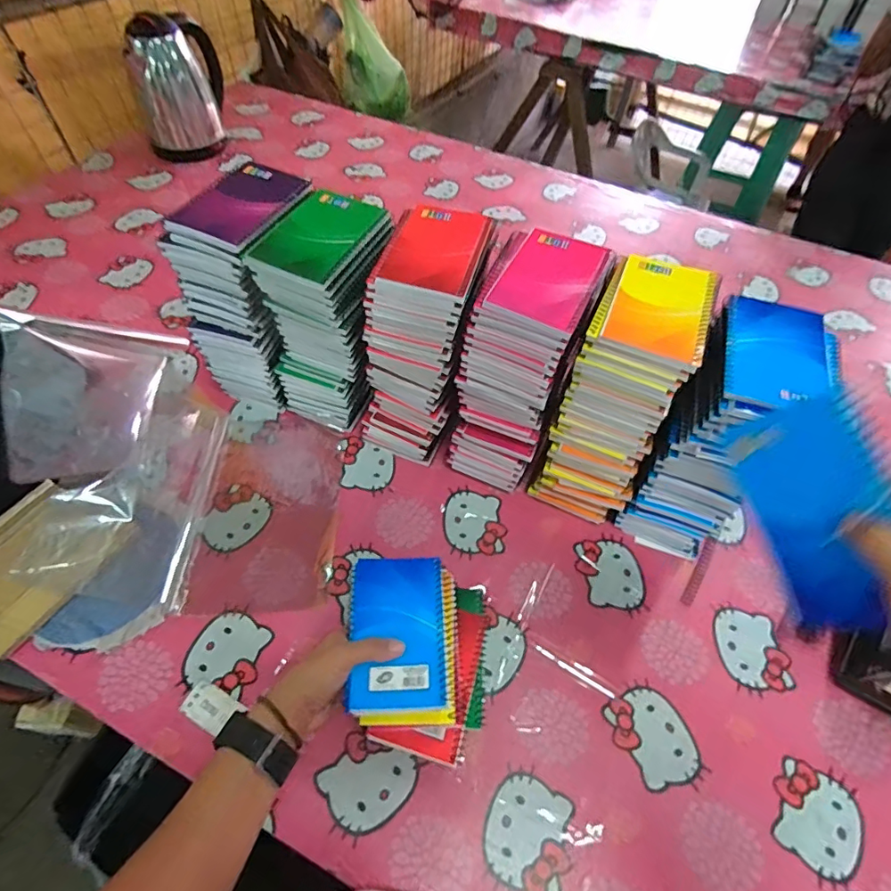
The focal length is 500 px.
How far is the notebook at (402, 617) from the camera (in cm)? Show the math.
Edge pixels: (399, 558), (399, 725)
Actual size ~ 15.2 cm
Apparent size = 725 - 558 = 167 px
Distance from the camera = focal length * actual size / apparent size = 500 * 15.2 / 167 = 45.5 cm
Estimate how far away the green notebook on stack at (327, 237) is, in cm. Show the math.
Edge pixels: (272, 298), (367, 202)
Actual size ~ 13.2 cm
Apparent size = sqrt((367 - 272)**2 + (298 - 202)**2) = 135 px
Distance from the camera = focal length * actual size / apparent size = 500 * 13.2 / 135 = 48.9 cm
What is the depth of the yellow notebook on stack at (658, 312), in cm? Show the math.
Edge pixels: (615, 290), (709, 322)
Actual size ~ 8.8 cm
Apparent size = sqrt((709 - 615)**2 + (322 - 290)**2) = 99 px
Distance from the camera = focal length * actual size / apparent size = 500 * 8.8 / 99 = 44.4 cm
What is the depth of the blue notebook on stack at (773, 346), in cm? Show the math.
Edge pixels: (725, 359), (837, 359)
Actual size ~ 9.5 cm
Apparent size = 837 - 725 = 112 px
Distance from the camera = focal length * actual size / apparent size = 500 * 9.5 / 112 = 42.4 cm
